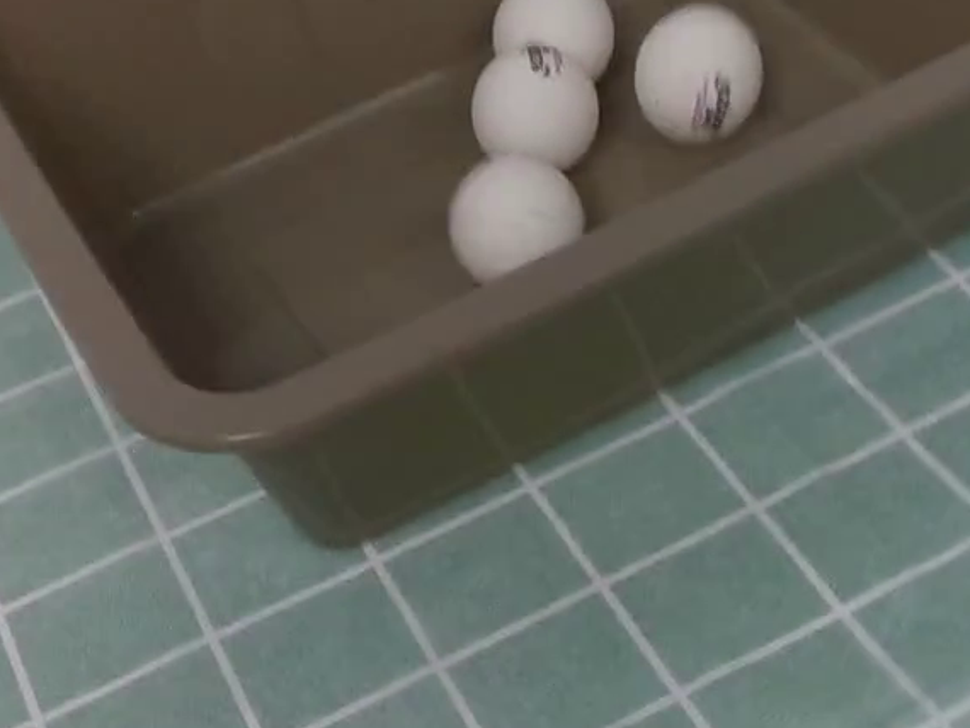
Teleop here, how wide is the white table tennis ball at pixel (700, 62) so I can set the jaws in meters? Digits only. 0.039
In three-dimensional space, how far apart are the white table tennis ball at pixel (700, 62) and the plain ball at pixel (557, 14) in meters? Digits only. 0.051
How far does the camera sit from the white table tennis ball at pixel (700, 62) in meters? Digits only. 0.462
